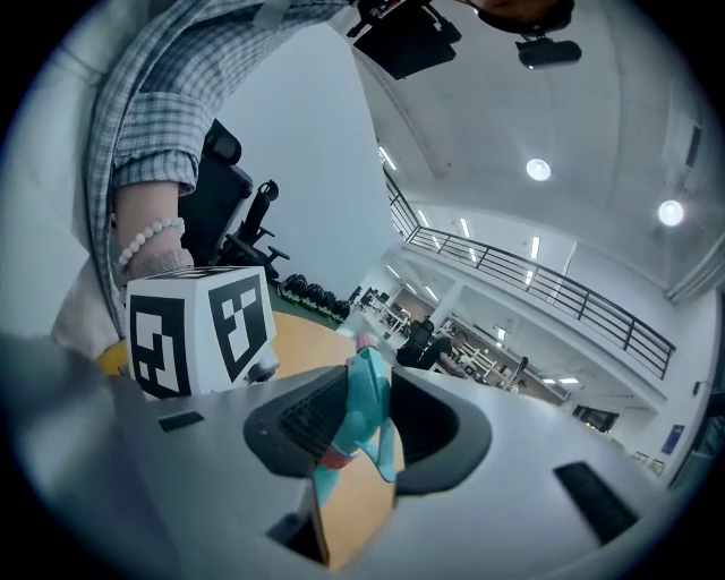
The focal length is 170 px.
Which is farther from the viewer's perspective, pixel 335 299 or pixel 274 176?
pixel 335 299

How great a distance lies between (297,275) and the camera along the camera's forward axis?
245.7 cm

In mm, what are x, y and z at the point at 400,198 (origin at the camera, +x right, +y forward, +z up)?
(1026, 4807, 2636)

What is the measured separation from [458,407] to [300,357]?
0.39 m

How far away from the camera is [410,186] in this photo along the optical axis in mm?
4500

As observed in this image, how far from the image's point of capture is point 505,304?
2952mm

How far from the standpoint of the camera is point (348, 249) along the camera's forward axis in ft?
9.30

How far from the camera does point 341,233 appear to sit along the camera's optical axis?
8.513 ft

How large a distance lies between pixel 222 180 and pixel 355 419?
1763 millimetres

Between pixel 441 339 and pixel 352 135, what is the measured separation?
3.05 meters

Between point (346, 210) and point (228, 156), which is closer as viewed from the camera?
point (228, 156)

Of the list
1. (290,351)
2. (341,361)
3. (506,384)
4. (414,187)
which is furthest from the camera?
(414,187)

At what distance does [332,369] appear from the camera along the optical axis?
9.8 centimetres

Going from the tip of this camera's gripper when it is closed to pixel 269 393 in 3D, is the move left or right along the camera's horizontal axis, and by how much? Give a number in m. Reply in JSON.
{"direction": "left", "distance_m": 0.037}

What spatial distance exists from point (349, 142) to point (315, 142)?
0.49 m

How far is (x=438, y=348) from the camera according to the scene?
7.030ft

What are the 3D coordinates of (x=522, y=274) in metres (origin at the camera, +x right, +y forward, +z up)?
(3.455, 3.007, 0.245)

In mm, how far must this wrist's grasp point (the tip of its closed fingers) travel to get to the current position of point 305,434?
51

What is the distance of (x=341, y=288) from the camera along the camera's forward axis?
317.7 cm

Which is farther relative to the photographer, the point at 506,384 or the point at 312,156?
the point at 506,384

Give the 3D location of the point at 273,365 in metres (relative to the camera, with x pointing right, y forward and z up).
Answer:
(-0.071, 0.114, -0.061)

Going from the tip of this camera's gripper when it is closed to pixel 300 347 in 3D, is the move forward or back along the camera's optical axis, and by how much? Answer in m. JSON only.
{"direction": "forward", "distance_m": 0.308}

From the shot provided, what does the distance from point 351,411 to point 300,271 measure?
2.60m

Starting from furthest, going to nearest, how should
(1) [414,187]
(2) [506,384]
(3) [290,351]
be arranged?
(1) [414,187] > (2) [506,384] > (3) [290,351]

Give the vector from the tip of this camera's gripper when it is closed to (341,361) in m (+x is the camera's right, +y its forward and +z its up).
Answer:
(-0.068, 0.380, -0.176)

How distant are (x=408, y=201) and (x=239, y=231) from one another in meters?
4.97

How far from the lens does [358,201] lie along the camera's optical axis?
8.131 feet
